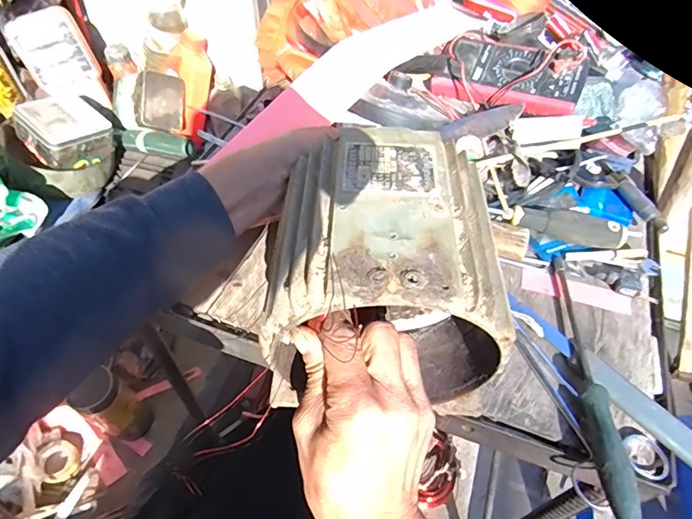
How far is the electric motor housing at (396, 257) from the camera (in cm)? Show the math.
Edges: (432, 131), (432, 402)
Physical span ~ 20.3 cm
Span in the image = 402 - 131 = 271 px
Focal length ~ 450 px
Distance = focal length * physical span / span in the image = 450 * 20.3 / 271 = 33.7 cm
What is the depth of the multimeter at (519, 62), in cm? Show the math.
Edges: (431, 78), (583, 88)
Physical span ~ 19.1 cm
Span in the image = sqrt((583 - 431)**2 + (88 - 78)**2) = 152 px
Distance = focal length * physical span / span in the image = 450 * 19.1 / 152 = 56.5 cm
